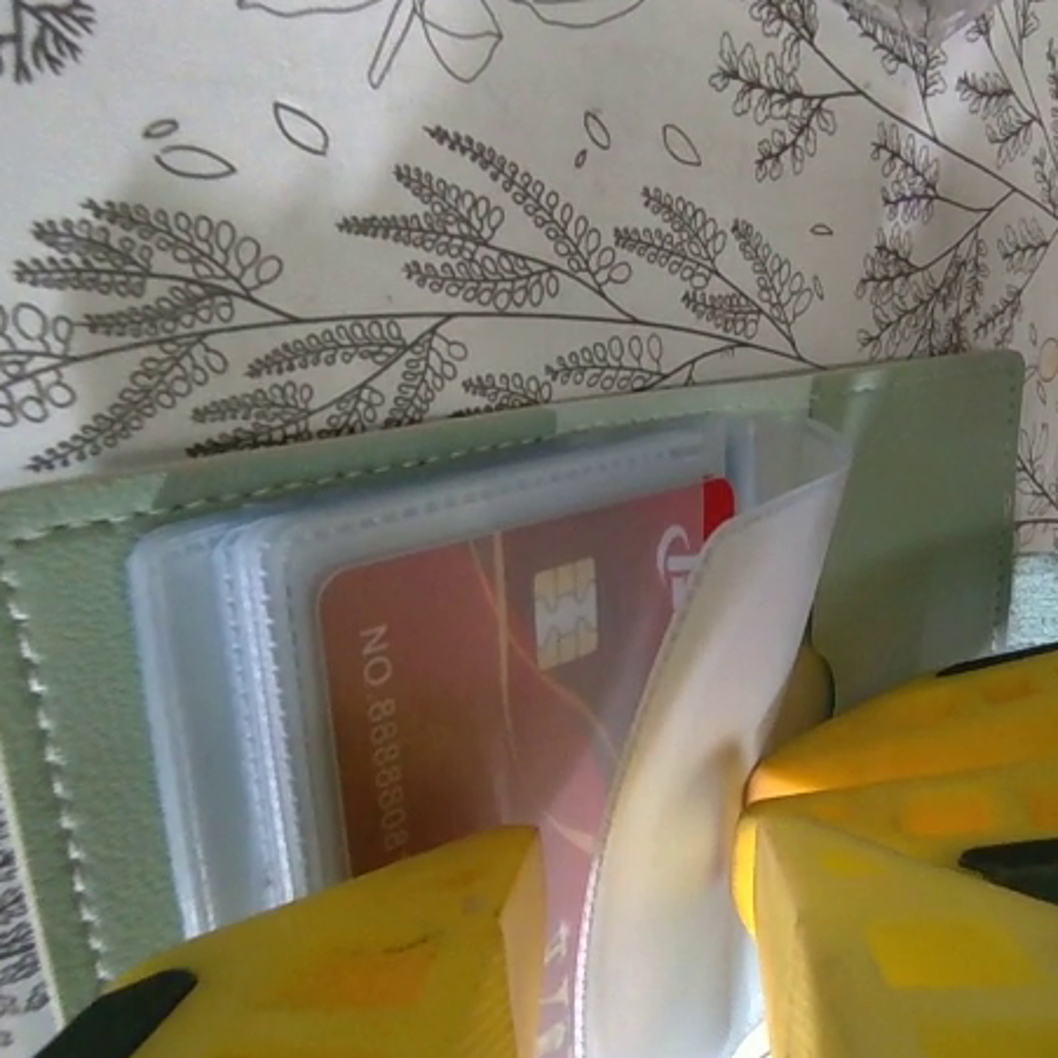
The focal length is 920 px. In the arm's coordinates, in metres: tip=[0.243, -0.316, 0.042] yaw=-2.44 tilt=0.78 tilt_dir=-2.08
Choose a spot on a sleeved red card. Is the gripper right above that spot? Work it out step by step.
Sleeved red card: pixel (486, 672)
Spot straight below the gripper: (575, 821)
Offset right in the picture ≈ -0.011 m
Offset up in the picture ≈ 0.021 m
Picture right, in the arm's axes = (cos(yaw), sin(yaw)) = (cos(-2.44), sin(-2.44)) = (-0.764, -0.645)
Picture up, in the arm's axes = (-sin(yaw), cos(yaw)) = (0.645, -0.764)
Move = offset right × picture right + offset up × picture up = -0.011 × (-0.764, -0.645) + 0.021 × (0.645, -0.764) = (0.022, -0.009) m
Target = tip + move = (0.243, -0.316) + (0.022, -0.009) = (0.265, -0.325) m
Length of the move = √(0.022² + (-0.009)²) = 0.024 m
Lined up (within 0.02 m)? 0.024 ≥ 0.02, so no
